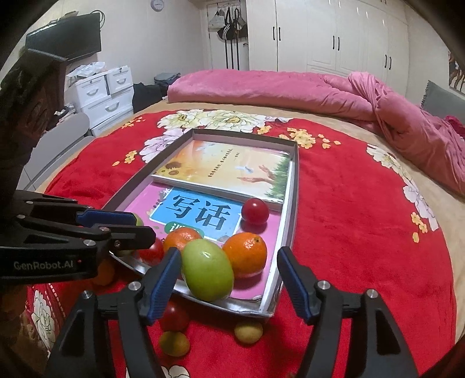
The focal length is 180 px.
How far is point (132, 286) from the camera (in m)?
0.070
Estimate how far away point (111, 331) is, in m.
0.115
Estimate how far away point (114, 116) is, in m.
1.111
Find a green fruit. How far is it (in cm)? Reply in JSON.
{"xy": [207, 271], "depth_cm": 12.0}
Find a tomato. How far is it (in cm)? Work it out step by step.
Position in the image: (255, 211)
Edge pixels: (241, 209), (269, 213)
Size in the image = √((269 - 241)² + (213 - 209)²) = 28 px
Actual size ≈ 3.1 cm
Distance = focal length × actual size / size in the image = 180 × 3.1 / 28 = 19.9 cm
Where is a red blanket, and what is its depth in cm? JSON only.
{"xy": [367, 230], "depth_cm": 18.5}
